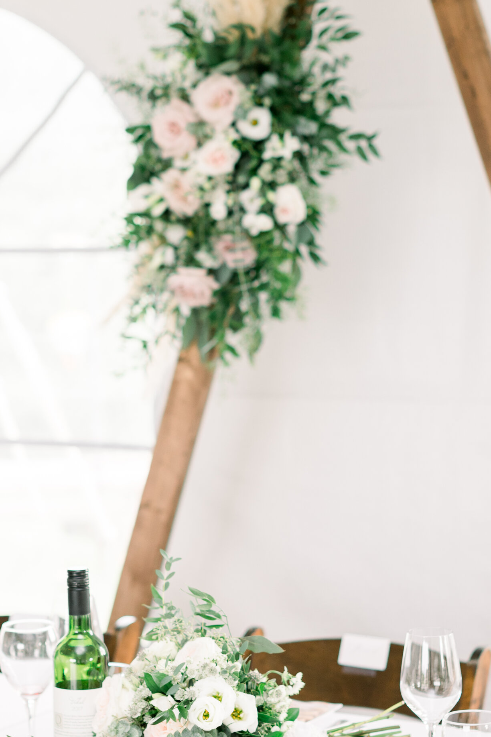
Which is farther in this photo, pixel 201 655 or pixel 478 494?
pixel 478 494

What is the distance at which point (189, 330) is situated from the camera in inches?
117

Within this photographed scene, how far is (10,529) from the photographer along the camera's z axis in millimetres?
3680

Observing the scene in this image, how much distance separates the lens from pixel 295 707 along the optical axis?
1521 mm

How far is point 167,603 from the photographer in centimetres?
147

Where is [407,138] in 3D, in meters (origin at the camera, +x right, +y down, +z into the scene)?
(0.41, -0.58, 3.14)

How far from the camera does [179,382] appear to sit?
10.0 ft

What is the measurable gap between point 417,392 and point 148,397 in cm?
77

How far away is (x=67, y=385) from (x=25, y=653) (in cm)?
206

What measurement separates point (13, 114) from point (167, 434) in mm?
1141

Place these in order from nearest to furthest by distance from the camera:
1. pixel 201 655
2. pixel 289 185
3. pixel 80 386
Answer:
pixel 201 655 → pixel 289 185 → pixel 80 386

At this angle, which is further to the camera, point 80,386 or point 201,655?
point 80,386

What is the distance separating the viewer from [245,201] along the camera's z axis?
111 inches

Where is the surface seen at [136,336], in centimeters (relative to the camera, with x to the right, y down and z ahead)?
(-29, -8, 329)

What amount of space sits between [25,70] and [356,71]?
3.26ft

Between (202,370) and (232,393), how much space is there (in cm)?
35

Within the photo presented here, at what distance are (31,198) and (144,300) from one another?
54 centimetres

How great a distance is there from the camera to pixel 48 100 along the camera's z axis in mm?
3547

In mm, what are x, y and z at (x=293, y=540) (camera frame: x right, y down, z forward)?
(128, 460, 3327)

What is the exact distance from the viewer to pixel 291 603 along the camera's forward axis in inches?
131

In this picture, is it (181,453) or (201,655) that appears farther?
(181,453)

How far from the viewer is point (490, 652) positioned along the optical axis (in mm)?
2283

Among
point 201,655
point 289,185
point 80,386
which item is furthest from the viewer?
point 80,386
